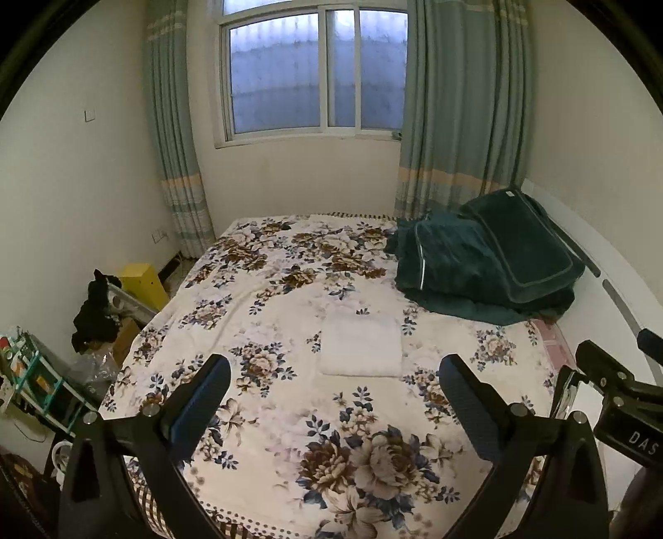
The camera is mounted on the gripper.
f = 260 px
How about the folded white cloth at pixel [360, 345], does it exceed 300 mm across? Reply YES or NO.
NO

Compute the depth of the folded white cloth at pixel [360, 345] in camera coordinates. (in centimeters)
Around 77.2 cm.

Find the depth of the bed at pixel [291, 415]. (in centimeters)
Around 61.2 cm.

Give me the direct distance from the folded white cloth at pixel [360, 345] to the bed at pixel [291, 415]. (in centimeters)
Estimated: 30.1 cm.

